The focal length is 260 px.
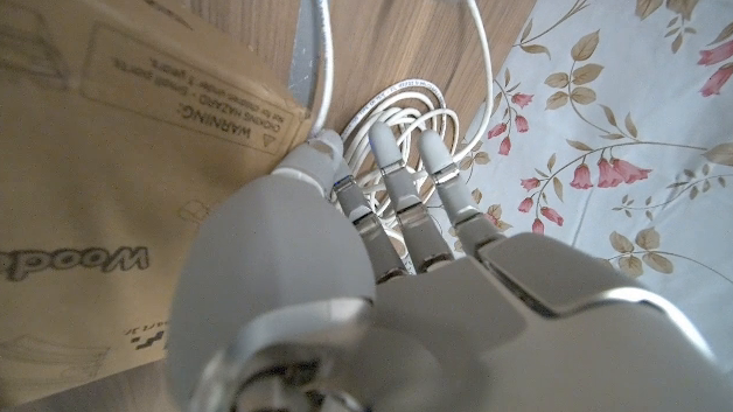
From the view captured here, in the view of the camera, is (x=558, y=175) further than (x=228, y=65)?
Yes

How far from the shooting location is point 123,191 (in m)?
0.09

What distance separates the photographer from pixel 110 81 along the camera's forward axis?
0.231 ft

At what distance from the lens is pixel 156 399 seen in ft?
0.88

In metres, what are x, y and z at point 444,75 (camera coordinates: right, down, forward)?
(0.078, -0.121, 0.266)

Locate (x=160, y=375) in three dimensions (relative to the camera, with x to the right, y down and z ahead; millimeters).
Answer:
(-203, 153, 248)

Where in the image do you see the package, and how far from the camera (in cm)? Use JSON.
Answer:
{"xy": [111, 170], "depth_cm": 8.1}

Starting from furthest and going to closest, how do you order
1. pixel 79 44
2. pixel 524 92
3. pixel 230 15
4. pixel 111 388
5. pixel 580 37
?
1. pixel 524 92
2. pixel 580 37
3. pixel 111 388
4. pixel 230 15
5. pixel 79 44

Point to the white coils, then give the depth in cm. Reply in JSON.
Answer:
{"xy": [402, 112], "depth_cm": 23.8}

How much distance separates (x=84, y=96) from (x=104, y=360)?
0.393 feet

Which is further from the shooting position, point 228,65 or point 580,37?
point 580,37

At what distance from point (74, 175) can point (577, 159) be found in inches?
15.18

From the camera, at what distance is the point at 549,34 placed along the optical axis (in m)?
0.29

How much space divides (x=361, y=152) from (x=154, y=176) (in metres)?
0.15

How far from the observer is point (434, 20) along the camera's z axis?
0.718ft

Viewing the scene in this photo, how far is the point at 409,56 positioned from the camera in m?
0.22

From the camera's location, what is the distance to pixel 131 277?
0.10 m

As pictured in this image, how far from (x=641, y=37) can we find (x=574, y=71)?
4.9cm

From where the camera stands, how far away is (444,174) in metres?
0.14
